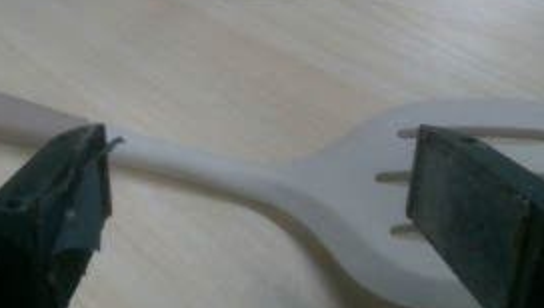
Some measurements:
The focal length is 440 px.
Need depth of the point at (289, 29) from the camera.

roughly 0.225 meters

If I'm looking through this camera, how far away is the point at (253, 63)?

roughly 0.210 meters

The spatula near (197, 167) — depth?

roughly 0.174 meters

